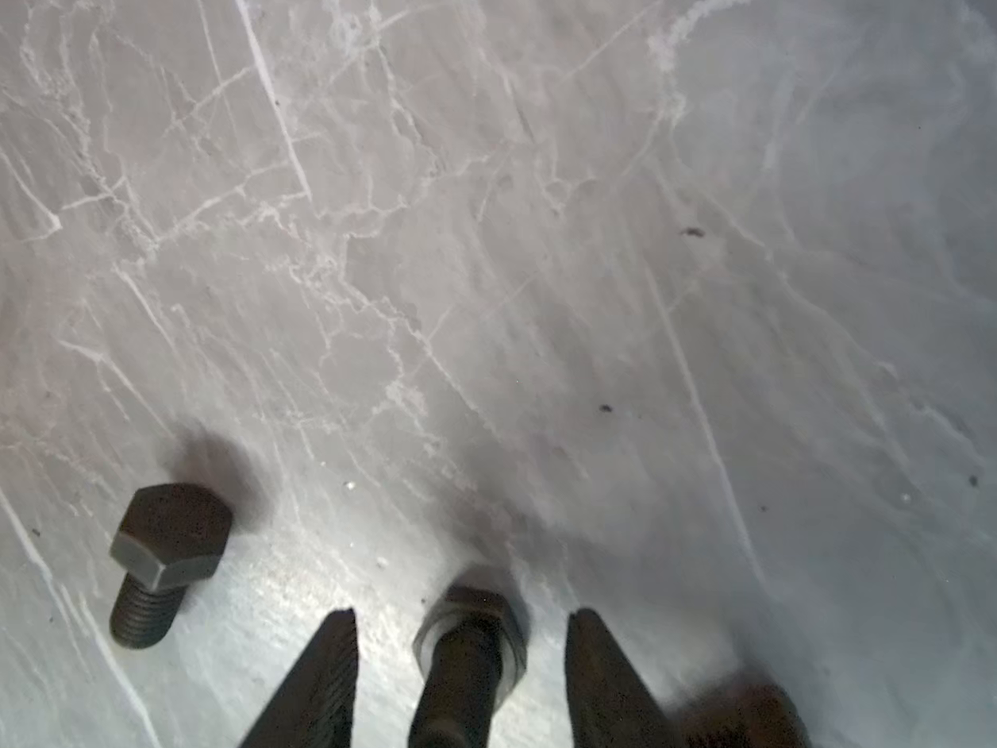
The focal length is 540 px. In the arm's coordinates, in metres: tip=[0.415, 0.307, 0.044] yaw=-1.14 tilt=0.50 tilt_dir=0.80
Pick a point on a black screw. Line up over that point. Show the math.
Black screw: at (463, 683)
Going straight down, the gripper lands at: (478, 574)
Gap right in the image ≈ 0.000 m
Gap up in the image ≈ -0.009 m
Image right, in the arm's axes = (cos(yaw), sin(yaw)) = (cos(-1.14), sin(-1.14)) = (0.418, -0.909)
Image up, in the arm's axes = (-sin(yaw), cos(yaw)) = (0.909, 0.418)
Move = gap right · image right + gap up · image up = 0.000 · (0.418, -0.909) + (-0.009) · (0.909, 0.418) = (-0.008, -0.004) m
Goal = tip + move = (0.415, 0.307) + (-0.008, -0.004) = (0.407, 0.303) m
Length of the move = √((-0.008)² + (-0.004)²) = 0.009 m
Lined up to begin with (within 0.02 m)? 0.009 < 0.02, so yes
